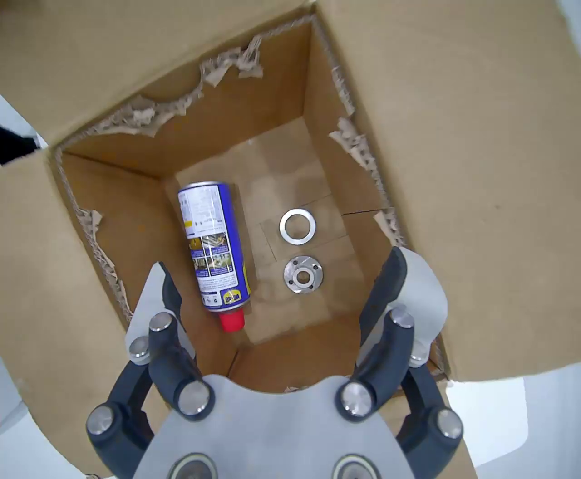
the blue spray can len (m) ... 0.194
the blue spray can range from camera (m) ... 0.261
farther from camera (the holed metal flange vs the open box) ... holed metal flange
gripper opening for the blue spray can (m) ... 0.060
gripper opening for the holed metal flange (m) ... 0.057
